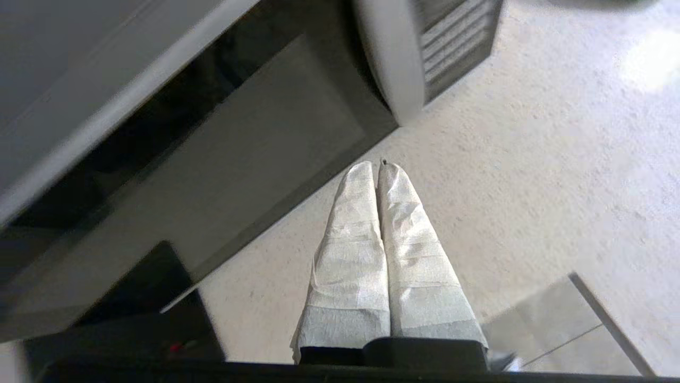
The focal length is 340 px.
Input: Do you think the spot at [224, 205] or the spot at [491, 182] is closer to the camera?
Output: Pretty sure it's the spot at [224, 205].
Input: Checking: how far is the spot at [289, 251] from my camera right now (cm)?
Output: About 38.0 centimeters from the camera.
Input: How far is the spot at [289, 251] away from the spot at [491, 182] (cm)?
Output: roughly 22.4 centimeters
